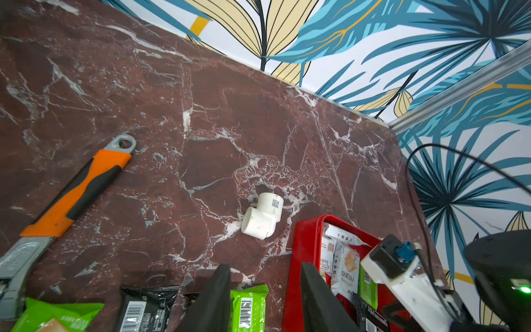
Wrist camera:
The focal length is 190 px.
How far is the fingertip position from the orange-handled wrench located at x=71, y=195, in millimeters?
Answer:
208 millimeters.
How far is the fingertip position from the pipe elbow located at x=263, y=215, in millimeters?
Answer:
155 millimeters.
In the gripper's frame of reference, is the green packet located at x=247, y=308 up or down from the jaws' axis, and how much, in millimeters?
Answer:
Down by 149 millimeters.
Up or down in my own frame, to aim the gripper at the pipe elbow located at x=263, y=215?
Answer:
Down.
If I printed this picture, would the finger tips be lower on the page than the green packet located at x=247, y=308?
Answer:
No.
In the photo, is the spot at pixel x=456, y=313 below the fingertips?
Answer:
Yes.
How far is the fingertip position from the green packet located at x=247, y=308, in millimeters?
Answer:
163 millimeters.
